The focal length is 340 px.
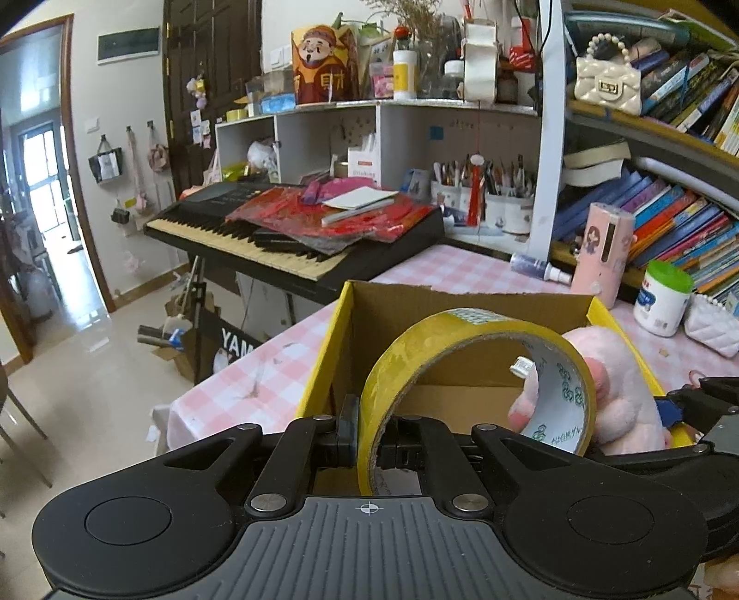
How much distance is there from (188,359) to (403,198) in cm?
112.9

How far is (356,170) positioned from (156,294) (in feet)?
6.565

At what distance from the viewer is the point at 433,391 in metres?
0.352

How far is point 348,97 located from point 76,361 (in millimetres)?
2090

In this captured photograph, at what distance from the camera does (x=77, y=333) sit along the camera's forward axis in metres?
1.756

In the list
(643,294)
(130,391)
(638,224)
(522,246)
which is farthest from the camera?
(130,391)

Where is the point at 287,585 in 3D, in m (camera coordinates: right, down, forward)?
(-0.012, 0.039, 0.038)

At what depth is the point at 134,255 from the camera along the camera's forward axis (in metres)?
1.987

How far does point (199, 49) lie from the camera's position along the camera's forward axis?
4.348ft

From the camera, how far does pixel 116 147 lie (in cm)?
160.5

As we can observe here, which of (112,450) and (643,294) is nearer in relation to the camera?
(643,294)

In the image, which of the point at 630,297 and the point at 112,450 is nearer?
the point at 630,297

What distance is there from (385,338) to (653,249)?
0.592 metres

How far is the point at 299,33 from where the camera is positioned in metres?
0.662

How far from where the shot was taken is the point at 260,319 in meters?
1.391

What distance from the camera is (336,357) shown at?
0.252 meters

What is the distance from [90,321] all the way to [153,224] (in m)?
1.630

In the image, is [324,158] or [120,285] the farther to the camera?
[120,285]

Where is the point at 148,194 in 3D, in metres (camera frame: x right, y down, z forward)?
(-1.564, -0.873, 1.927)

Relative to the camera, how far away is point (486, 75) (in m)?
0.454

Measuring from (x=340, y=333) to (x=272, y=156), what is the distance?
3.587 feet

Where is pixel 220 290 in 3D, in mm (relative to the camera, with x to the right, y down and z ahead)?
(-1001, -187, 2119)

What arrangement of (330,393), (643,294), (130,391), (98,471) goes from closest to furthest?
(330,393), (643,294), (98,471), (130,391)
